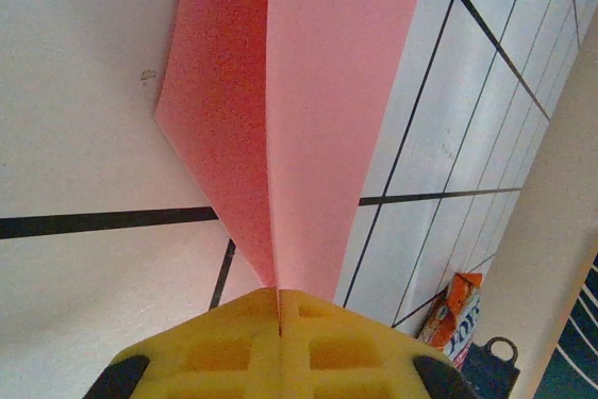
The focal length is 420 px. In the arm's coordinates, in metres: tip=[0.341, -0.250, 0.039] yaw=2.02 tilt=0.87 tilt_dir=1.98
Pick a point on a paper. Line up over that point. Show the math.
Paper: pixel (324, 90)
Where the gripper would land: (190, 254)
Error right in the picture ~ 0.048 m
Error up in the picture ~ 0.033 m
Picture right, in the arm's axes = (cos(yaw), sin(yaw)) = (cos(2.02), sin(2.02)) = (-0.434, 0.901)
Picture up, in the arm's axes = (-sin(yaw), cos(yaw)) = (-0.901, -0.434)
Move = error right * picture right + error up * picture up = 0.048 * (-0.434, 0.901) + 0.033 * (-0.901, -0.434) = (-0.051, 0.029) m
Goal = tip + move = (0.341, -0.250) + (-0.051, 0.029) = (0.290, -0.221) m
Length of the move = sqrt((-0.051)**2 + 0.029**2) = 0.059 m
Lined up to begin with (within 0.02 m)? 0.059 >= 0.02, so no
